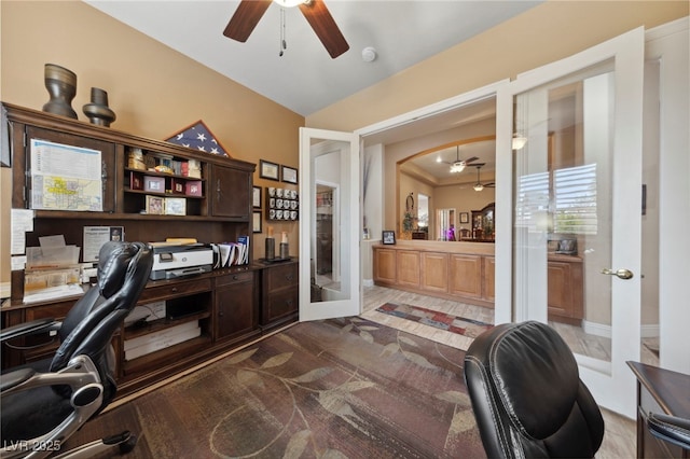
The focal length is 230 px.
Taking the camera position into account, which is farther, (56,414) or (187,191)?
(187,191)

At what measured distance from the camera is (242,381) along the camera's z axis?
1.74 meters

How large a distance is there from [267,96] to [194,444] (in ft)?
11.7

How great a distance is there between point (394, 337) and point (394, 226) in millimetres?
2853

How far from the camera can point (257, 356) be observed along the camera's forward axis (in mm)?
2082

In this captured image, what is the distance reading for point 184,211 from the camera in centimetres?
209

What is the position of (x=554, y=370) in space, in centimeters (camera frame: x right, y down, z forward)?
(58, 39, 62)

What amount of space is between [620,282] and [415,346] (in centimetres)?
157

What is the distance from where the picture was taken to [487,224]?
7.33 m

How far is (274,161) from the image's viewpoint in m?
3.24

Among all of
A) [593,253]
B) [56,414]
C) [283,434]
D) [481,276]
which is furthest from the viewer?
[481,276]

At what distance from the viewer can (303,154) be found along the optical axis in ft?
9.23

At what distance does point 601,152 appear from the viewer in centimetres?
163

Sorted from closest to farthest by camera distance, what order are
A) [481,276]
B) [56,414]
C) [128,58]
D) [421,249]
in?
[56,414], [128,58], [481,276], [421,249]

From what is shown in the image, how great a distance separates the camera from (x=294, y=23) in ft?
6.68

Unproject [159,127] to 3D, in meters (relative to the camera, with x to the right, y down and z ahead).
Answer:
(-1.83, -1.00, 2.21)

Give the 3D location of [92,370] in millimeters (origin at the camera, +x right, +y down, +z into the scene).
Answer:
(-1107, 616, 987)

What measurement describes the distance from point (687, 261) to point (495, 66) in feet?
6.37

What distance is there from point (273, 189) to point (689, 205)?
3540 millimetres

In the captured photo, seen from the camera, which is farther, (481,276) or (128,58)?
(481,276)

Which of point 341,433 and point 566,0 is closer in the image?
point 341,433

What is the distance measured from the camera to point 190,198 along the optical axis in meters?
2.28

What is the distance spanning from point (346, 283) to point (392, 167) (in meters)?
2.95
